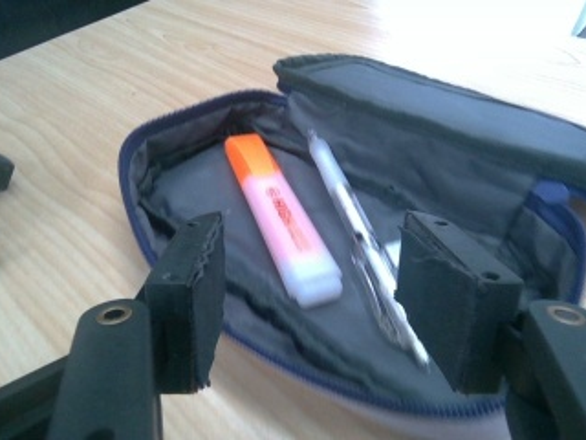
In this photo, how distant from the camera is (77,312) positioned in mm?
192

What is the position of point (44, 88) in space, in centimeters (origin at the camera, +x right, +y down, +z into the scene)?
(-22.3, -11.8, 34.8)

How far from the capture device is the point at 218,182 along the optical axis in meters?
0.233

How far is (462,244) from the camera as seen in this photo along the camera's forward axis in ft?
0.270

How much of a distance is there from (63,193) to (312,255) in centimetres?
17.6

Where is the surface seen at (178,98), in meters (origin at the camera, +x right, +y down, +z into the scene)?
(-0.094, -0.100, 0.323)

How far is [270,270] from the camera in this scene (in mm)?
191

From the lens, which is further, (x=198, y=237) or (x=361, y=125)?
(x=361, y=125)

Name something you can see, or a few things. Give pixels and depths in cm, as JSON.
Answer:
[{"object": "highlighter", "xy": [281, 220], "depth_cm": 19.6}, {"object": "pen", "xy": [359, 242], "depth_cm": 19.1}]

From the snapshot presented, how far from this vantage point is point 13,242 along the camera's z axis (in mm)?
225

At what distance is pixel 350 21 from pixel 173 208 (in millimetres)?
297

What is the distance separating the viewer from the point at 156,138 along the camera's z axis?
225 mm

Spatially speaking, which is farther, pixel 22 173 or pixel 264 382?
pixel 22 173

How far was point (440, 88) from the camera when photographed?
0.276 m

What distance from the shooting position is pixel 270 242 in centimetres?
19.3

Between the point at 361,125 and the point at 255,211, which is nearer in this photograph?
the point at 255,211

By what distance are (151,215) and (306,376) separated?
12.4 centimetres

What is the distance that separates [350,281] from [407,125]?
91 mm
